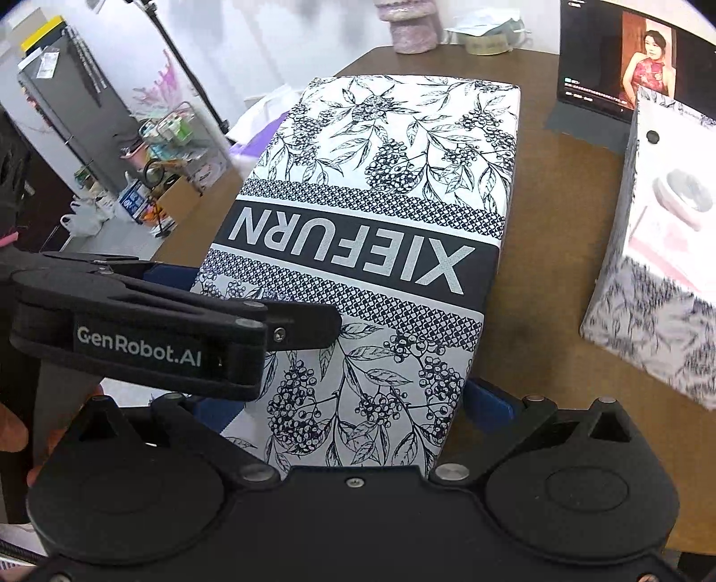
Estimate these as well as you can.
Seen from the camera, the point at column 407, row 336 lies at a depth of 4.4 in.
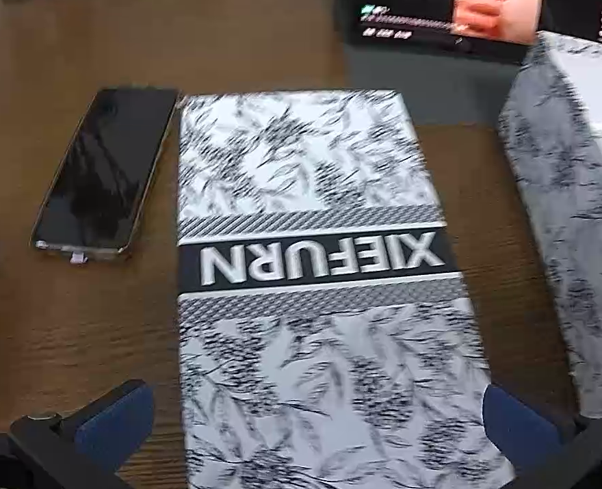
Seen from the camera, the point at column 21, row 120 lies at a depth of 15.9 in.
